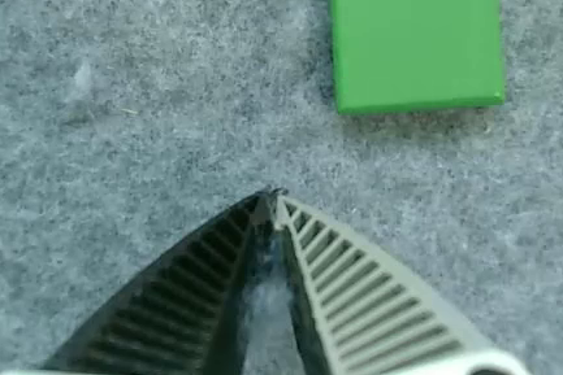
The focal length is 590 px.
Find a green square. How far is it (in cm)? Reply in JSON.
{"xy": [416, 24], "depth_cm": 12.2}
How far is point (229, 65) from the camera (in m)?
0.14
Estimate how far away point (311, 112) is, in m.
0.13
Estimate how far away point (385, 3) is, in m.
0.12
